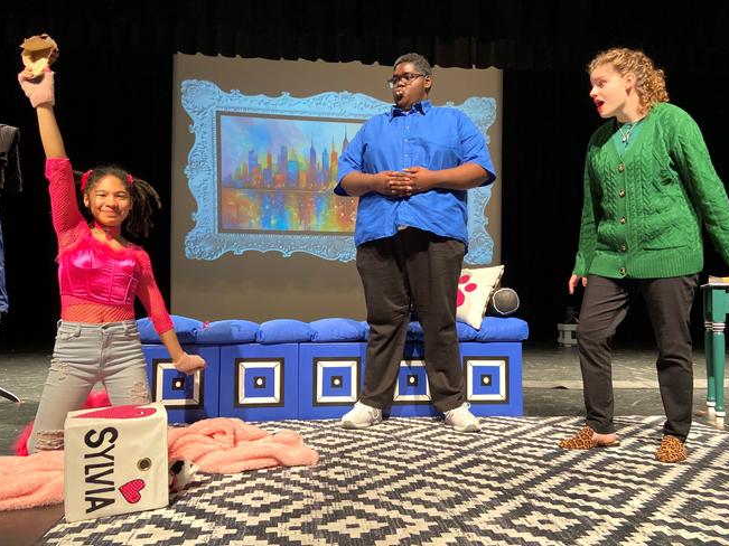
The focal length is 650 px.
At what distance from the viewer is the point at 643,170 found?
78.9 inches

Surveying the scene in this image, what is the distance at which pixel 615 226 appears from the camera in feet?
6.81

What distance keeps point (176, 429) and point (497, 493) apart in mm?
1051

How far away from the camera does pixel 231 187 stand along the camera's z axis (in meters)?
5.53

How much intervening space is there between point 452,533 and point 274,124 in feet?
15.7

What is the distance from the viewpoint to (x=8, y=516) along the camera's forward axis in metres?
1.43

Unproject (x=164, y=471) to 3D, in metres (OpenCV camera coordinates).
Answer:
(-0.44, 0.44, 1.44)

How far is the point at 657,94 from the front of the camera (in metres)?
2.09

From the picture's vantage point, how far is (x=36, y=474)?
158 centimetres

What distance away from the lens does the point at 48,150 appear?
171cm

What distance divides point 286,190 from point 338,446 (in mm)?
3764

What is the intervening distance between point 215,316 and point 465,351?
3.47 m

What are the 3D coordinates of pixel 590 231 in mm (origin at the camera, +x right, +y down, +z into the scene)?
(788, -146, 2239)

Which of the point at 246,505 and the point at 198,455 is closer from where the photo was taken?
the point at 246,505

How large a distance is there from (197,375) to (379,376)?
27.9 inches

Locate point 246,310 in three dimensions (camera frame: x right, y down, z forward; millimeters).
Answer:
(-1045, 333, 5758)

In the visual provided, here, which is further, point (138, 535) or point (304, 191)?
point (304, 191)

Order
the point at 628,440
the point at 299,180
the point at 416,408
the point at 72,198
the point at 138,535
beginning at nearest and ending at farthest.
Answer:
the point at 138,535, the point at 72,198, the point at 628,440, the point at 416,408, the point at 299,180

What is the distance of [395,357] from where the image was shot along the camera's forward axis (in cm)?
248

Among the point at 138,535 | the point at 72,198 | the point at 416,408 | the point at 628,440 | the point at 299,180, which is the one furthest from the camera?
the point at 299,180

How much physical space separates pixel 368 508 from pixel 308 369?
1197mm

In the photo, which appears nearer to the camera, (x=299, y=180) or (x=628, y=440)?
(x=628, y=440)

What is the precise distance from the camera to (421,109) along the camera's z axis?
2503 mm
